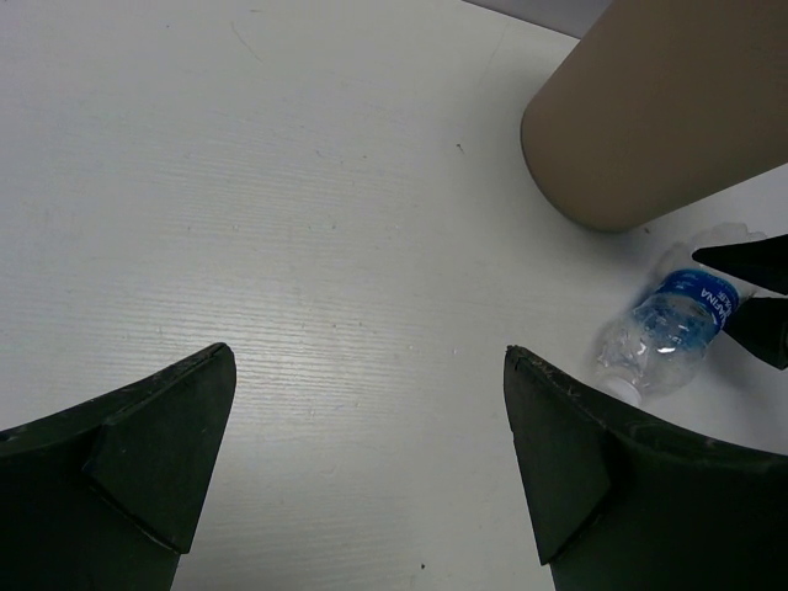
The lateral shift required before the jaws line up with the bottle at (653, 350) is 23 centimeters to the right.
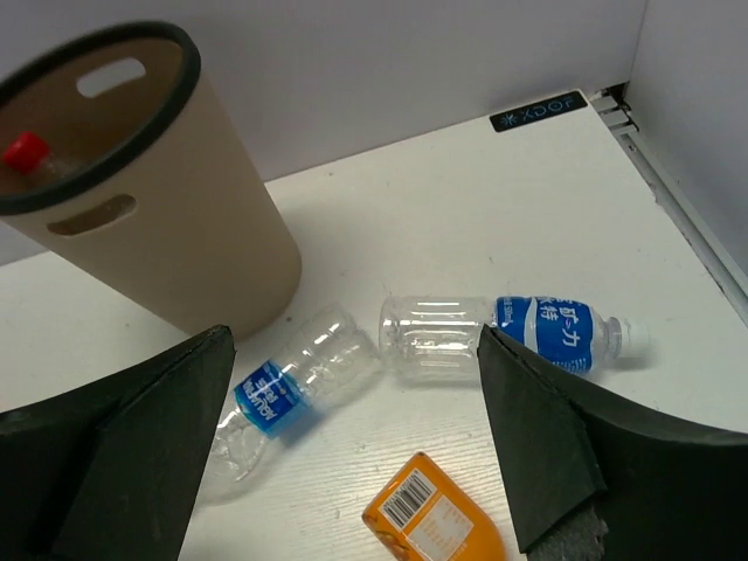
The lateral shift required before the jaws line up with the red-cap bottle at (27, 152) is 28 centimeters to the left.
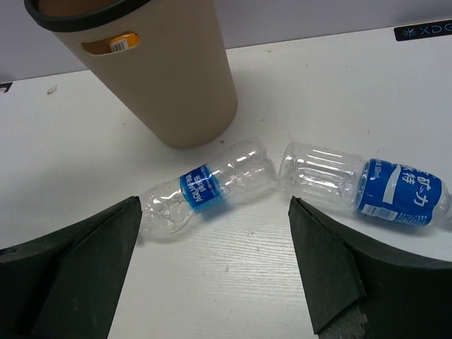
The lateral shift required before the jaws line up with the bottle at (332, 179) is 13 centimeters to the right.
